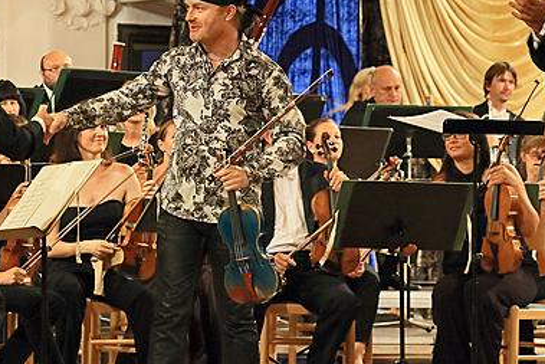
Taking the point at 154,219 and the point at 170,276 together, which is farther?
the point at 154,219

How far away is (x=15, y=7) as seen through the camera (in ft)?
61.8

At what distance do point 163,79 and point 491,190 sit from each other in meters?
2.42

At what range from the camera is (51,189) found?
351 inches

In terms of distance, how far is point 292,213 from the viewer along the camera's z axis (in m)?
11.7

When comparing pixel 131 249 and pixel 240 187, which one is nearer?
pixel 240 187

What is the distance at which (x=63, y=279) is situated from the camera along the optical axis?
10920 millimetres

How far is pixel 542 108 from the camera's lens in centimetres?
1795

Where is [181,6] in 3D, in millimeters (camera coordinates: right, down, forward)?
(-512, -993, 16698)

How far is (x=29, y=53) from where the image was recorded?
18.7 metres

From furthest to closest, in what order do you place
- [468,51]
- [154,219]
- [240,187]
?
[468,51], [154,219], [240,187]

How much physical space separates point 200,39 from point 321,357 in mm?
2746

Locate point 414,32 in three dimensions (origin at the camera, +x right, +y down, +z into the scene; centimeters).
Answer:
(87, -91, 1809)

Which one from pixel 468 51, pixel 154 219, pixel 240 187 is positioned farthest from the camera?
pixel 468 51

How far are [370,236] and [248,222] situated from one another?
172 cm

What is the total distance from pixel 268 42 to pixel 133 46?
1.72m

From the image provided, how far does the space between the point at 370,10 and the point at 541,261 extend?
8.29 metres

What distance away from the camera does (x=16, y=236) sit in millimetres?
8908

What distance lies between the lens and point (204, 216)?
8757 millimetres

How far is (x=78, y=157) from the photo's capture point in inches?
449

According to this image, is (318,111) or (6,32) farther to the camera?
(6,32)

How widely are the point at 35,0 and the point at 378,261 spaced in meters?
5.62

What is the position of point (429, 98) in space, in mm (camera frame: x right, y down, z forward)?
(952, -507, 17987)
